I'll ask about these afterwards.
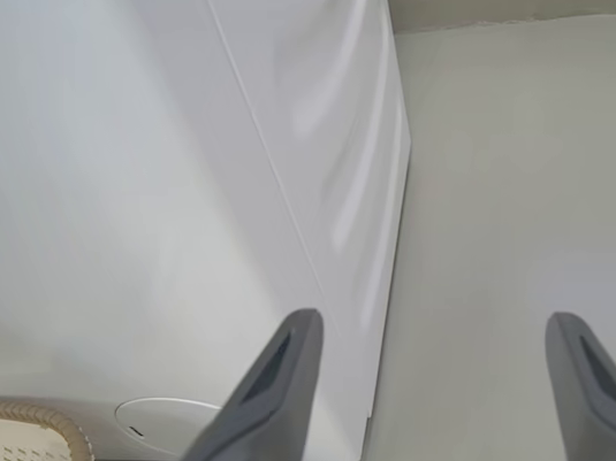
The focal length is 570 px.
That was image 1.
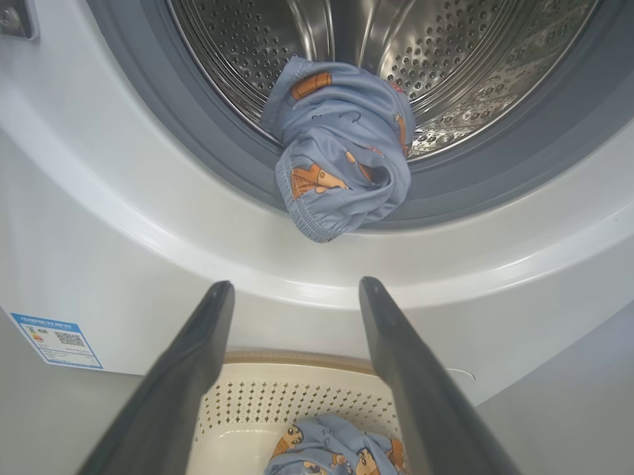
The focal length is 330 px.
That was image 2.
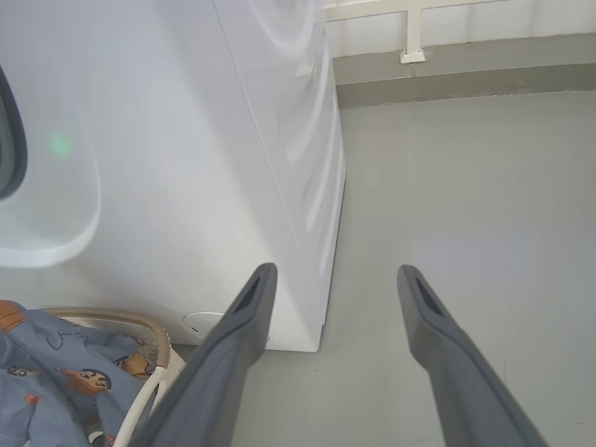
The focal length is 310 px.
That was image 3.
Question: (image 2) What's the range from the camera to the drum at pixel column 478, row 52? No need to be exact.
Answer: 19 in

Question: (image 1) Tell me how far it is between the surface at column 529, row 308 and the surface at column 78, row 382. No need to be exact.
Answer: 12 in

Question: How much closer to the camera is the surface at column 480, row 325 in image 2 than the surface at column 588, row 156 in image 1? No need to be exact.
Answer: 9 in

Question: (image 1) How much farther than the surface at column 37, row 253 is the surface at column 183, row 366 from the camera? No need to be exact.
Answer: 2 in

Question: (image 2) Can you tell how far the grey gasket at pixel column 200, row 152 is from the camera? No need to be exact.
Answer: 8 in

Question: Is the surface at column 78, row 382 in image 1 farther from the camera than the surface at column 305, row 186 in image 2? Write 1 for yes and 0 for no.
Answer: 1

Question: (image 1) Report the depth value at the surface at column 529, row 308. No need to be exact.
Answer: 17 in

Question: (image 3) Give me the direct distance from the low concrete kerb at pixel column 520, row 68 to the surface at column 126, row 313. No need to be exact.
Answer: 33 in

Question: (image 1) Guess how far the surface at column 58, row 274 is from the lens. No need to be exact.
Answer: 10 in

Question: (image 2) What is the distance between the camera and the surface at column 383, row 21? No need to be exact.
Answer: 17 in

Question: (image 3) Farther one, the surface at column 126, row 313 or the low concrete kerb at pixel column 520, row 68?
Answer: the low concrete kerb at pixel column 520, row 68

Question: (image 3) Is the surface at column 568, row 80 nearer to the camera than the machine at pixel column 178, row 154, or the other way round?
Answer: the machine at pixel column 178, row 154

